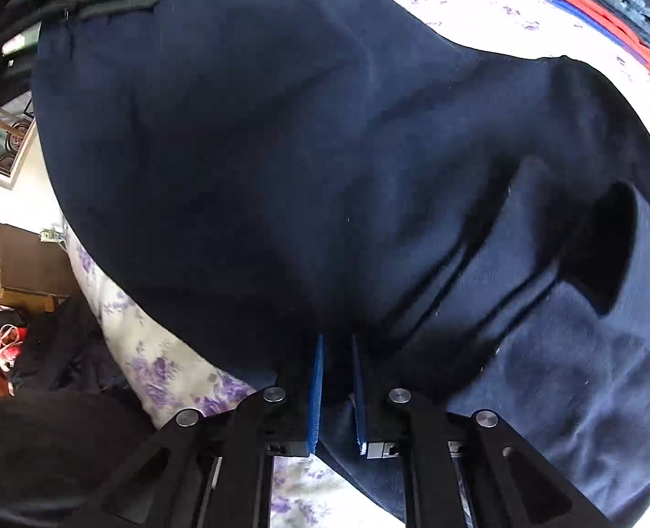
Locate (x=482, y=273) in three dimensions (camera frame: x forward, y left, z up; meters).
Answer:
(0.100, -0.062, -0.003)

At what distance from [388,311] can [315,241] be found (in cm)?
4.1

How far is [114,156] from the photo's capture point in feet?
0.441

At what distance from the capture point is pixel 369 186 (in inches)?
4.48

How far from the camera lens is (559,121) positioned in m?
0.096

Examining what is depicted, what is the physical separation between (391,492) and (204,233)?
0.465ft

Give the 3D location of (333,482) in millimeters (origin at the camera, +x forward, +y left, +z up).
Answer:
(119, -3, -117)

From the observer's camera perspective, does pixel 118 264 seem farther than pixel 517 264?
Yes

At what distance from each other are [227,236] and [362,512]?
0.161 metres

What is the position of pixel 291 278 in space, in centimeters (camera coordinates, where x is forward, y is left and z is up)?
(11.5, 1.4, -0.6)

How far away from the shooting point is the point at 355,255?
11.2 cm

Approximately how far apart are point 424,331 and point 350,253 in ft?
0.139

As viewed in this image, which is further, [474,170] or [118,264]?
[118,264]

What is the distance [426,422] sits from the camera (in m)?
0.062

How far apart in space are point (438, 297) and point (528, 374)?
0.055 metres

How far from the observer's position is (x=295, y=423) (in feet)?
0.220

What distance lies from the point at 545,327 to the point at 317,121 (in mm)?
136

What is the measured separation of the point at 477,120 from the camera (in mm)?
109

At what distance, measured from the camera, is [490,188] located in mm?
105

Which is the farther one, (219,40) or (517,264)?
(219,40)

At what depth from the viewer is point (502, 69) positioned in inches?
4.26
